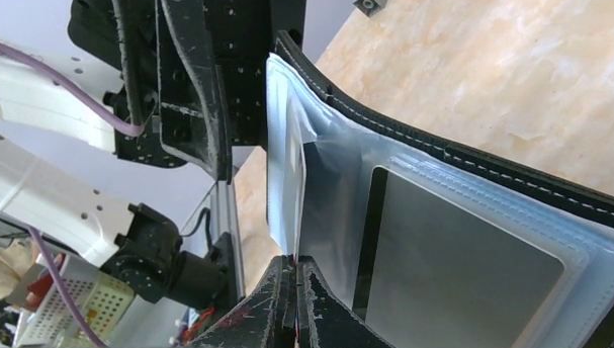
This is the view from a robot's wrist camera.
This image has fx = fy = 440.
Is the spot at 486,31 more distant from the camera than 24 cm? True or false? true
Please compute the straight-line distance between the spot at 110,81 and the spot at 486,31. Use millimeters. approx 312 mm
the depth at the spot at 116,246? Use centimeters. It's about 46.1 cm away.
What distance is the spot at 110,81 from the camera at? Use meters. I'd say 0.350 m.
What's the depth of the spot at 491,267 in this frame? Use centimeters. Around 11.5 cm.
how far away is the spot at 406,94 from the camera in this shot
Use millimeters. Somewhere near 433 mm.
